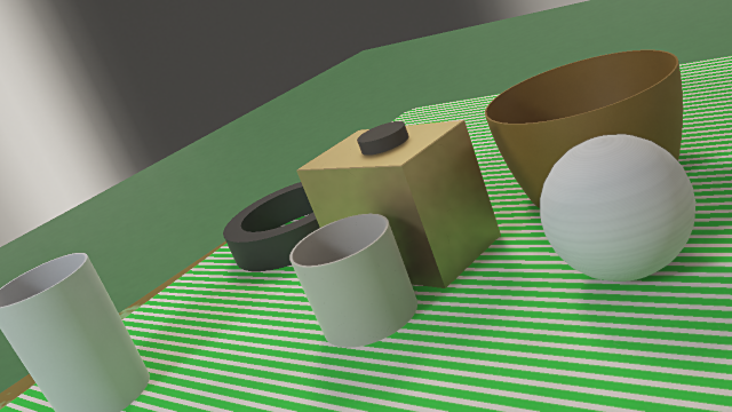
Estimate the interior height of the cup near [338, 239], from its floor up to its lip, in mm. 43
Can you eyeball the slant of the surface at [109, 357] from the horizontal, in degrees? 89
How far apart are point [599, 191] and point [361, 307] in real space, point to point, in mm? 126
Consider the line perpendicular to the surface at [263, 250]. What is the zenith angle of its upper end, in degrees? 90
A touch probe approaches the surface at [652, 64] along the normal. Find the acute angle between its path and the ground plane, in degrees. 3
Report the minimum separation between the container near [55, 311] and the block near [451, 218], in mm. 125
